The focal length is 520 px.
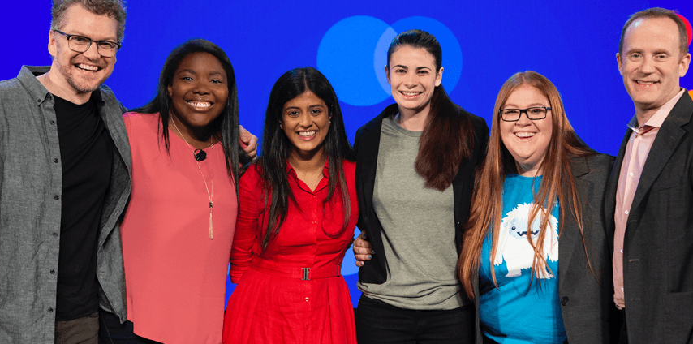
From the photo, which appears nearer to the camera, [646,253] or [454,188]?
[646,253]

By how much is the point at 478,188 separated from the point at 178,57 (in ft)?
4.26

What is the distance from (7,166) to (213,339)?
95cm

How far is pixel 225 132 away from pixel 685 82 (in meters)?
3.84

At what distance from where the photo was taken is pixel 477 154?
223cm

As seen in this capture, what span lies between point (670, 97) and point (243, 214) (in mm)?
1618

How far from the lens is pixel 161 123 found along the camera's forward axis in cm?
207

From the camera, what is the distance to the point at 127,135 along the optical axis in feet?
6.60

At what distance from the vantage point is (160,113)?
2.08 metres

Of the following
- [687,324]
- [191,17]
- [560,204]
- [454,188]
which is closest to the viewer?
[687,324]

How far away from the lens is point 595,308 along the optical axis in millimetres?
1714

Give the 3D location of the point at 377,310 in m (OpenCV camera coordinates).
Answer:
(0.13, 0.57, 2.13)

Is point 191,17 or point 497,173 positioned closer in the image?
point 497,173

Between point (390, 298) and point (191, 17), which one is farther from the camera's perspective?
point (191, 17)

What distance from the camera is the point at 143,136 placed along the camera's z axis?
2023 mm

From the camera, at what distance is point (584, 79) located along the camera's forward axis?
4.15 m

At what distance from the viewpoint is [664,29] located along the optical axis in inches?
66.4

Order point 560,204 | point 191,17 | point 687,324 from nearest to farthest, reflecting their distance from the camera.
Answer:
point 687,324
point 560,204
point 191,17

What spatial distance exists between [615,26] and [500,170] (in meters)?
2.93

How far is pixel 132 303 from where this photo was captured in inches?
75.8

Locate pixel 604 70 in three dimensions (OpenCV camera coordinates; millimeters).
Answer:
(2091, -818, 4152)

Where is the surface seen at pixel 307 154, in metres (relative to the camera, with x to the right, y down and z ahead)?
(-0.17, -0.08, 2.27)

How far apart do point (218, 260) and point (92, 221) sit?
1.57 feet
